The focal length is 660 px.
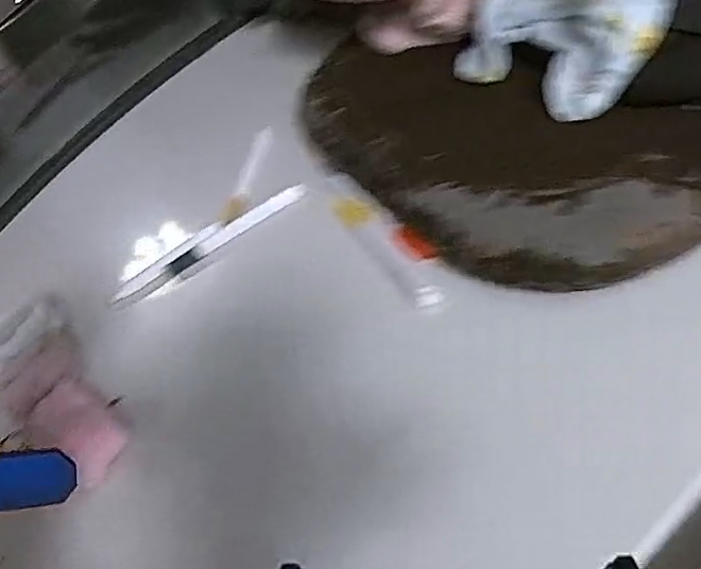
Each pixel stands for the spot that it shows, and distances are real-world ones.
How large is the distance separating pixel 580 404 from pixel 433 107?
24.1cm

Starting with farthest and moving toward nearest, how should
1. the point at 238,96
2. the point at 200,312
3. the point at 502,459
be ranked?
the point at 238,96 → the point at 200,312 → the point at 502,459

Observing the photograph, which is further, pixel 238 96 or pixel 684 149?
pixel 238 96

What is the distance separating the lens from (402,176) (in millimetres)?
404

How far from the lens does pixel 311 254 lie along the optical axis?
451mm

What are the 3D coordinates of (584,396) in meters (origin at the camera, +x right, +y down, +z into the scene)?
(0.114, 0.053, 0.301)

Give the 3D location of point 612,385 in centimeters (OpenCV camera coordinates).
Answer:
(12.8, 4.7, 30.0)

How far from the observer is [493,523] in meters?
0.273

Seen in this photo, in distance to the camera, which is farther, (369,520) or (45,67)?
(45,67)

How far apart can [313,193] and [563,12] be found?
0.744 ft

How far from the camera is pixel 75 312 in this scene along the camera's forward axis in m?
0.525

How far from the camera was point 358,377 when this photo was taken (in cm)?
36.0

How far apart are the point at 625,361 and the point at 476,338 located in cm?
8.1

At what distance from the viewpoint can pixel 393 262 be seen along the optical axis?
1.357 feet

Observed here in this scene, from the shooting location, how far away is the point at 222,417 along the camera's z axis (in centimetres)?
37.9

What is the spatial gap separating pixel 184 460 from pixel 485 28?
34.8 cm

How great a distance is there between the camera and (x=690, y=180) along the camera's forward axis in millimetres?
334

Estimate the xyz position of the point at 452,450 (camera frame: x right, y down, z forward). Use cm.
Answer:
(4.9, 8.0, 30.7)

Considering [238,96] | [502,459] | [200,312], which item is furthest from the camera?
[238,96]

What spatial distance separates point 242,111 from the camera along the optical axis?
2.150 ft

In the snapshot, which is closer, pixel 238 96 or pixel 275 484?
pixel 275 484

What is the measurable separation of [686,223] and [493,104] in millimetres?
158

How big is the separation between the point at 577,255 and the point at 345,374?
14.4 cm
